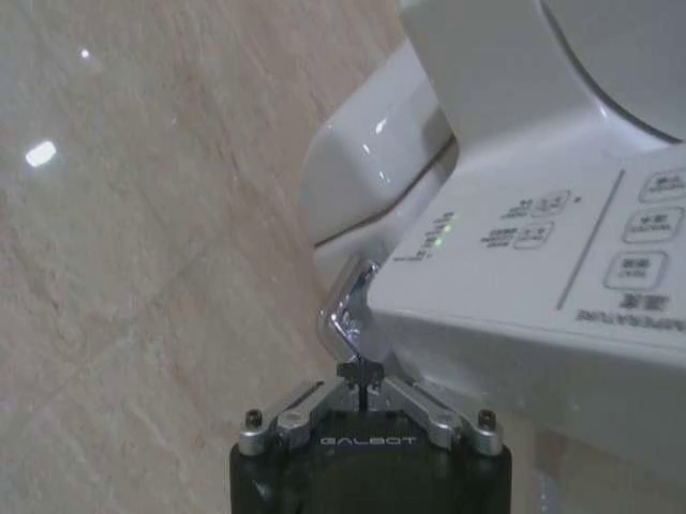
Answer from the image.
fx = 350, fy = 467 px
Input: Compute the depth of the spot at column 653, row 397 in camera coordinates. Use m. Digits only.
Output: 0.078
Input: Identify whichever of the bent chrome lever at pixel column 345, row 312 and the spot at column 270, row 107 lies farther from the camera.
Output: spot at column 270, row 107
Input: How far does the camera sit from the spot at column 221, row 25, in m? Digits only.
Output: 0.368
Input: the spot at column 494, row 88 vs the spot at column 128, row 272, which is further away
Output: spot at column 128, row 272
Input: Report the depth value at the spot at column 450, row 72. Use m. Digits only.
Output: 0.181
